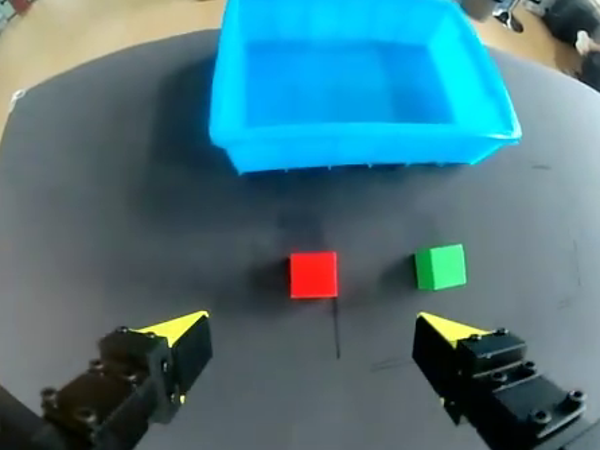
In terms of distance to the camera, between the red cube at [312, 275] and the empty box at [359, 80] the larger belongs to the empty box.
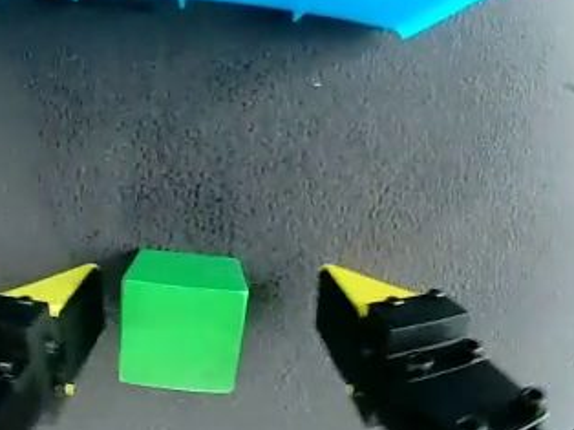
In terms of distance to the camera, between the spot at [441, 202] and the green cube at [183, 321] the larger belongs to the spot at [441, 202].
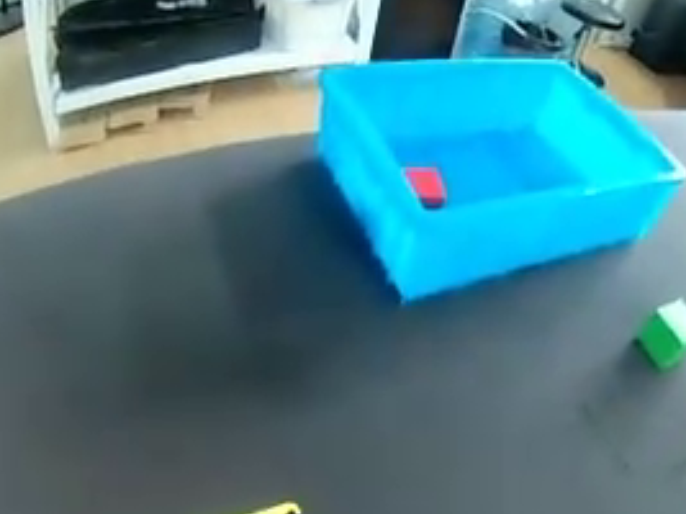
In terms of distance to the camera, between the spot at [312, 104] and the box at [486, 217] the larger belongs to the spot at [312, 104].
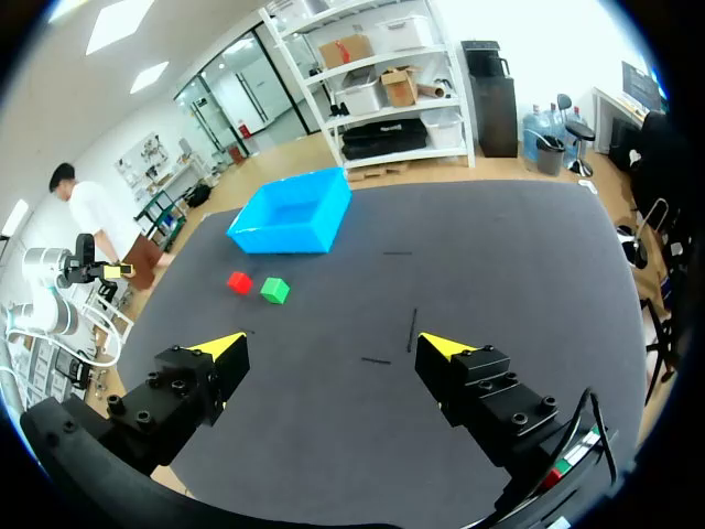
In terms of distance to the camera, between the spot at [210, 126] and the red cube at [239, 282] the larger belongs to the spot at [210, 126].
